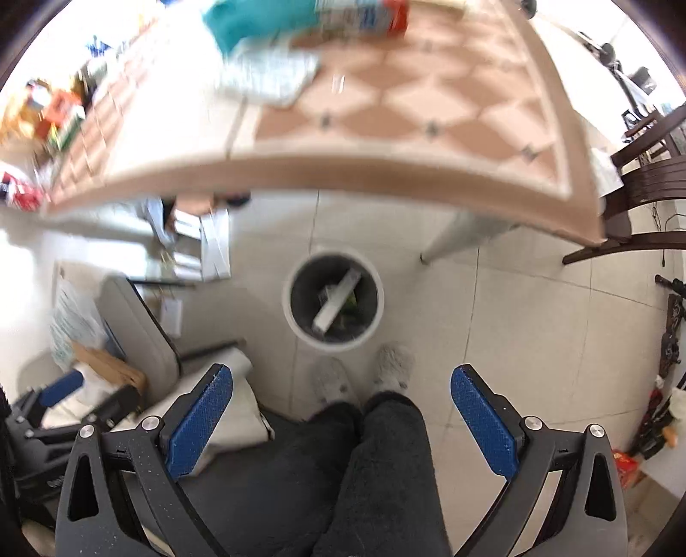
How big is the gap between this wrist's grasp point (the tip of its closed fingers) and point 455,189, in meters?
0.141

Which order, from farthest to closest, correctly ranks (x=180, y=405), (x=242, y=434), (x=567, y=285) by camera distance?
(x=567, y=285)
(x=242, y=434)
(x=180, y=405)

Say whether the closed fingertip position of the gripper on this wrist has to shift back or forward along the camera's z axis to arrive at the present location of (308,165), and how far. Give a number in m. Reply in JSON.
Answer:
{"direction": "forward", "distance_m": 0.053}

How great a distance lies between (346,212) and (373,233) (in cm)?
12.3

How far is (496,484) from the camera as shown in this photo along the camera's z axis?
2.521 ft

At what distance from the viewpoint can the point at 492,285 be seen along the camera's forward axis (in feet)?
2.696

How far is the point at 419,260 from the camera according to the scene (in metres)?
0.864

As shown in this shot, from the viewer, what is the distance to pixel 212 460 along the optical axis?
541 millimetres

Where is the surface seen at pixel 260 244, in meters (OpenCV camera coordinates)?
(-0.303, -0.172, 0.952)

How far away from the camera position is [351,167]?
17.8 cm

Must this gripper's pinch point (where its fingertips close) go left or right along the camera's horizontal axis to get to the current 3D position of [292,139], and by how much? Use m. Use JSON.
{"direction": "left", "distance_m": 0.040}

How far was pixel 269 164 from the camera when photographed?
0.187 meters

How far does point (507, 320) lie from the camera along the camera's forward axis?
809 millimetres

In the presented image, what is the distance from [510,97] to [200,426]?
0.317 m

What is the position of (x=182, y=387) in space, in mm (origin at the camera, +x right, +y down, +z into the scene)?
(-419, 258, 574)

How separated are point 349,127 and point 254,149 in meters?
0.079

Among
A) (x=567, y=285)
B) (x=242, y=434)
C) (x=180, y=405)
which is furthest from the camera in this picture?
(x=567, y=285)

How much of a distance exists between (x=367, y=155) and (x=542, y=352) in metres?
1.022

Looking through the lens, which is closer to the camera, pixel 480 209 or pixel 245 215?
pixel 480 209

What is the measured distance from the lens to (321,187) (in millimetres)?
185

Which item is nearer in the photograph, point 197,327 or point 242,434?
point 242,434

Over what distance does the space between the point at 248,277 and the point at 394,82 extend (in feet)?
2.906

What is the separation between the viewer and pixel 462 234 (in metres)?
0.412

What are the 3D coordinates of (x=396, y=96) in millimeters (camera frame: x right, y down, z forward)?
(46, -161, 173)

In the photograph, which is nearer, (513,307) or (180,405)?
(180,405)

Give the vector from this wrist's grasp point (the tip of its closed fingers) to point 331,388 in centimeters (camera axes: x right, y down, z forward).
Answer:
(-3.3, 28.7, 69.9)

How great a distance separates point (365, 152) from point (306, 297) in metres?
0.600
